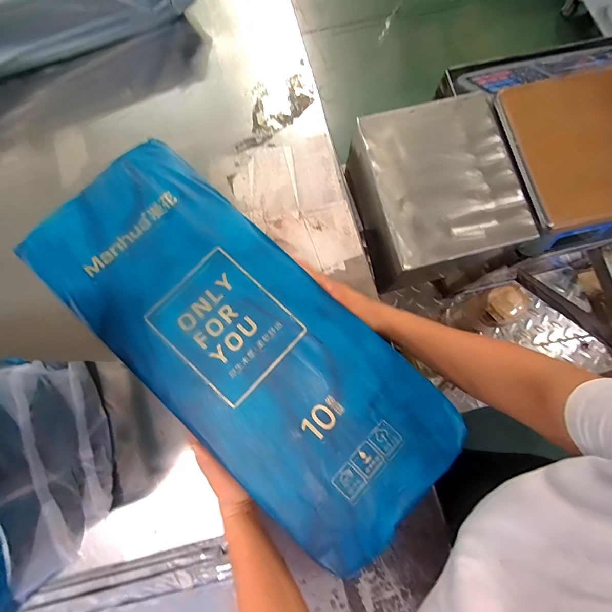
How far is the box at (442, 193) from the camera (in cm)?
54.9
